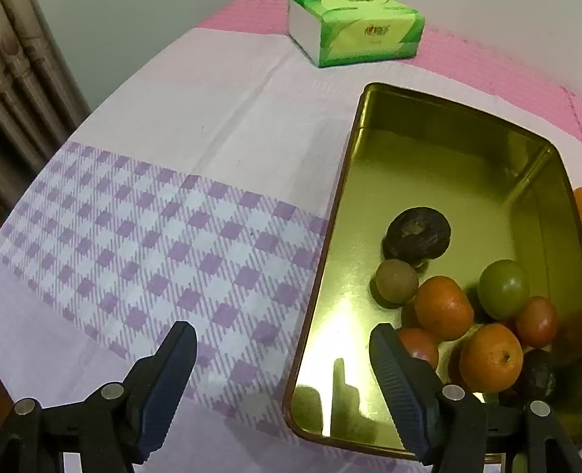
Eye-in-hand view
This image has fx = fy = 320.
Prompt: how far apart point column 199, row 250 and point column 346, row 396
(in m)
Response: 0.125m.

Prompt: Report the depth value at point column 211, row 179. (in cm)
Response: 23.0cm.

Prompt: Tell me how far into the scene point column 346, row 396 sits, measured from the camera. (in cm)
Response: 15.6cm.

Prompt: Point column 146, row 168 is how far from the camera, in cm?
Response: 23.9cm.

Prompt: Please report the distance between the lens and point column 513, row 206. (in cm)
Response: 21.8cm.

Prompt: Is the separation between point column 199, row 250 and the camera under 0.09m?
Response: No.

